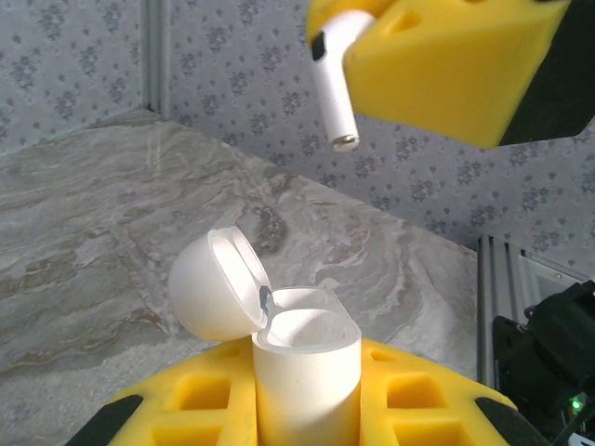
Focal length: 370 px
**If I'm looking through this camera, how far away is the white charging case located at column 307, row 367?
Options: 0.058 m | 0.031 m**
0.058 m

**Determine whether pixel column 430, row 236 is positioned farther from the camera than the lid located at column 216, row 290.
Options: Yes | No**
Yes

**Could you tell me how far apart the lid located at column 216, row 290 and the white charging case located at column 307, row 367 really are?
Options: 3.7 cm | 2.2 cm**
2.2 cm

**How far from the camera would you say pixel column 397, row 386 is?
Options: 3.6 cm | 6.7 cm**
6.7 cm

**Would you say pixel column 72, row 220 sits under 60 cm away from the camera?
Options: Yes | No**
Yes

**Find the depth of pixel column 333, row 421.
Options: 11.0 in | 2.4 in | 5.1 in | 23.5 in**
2.4 in

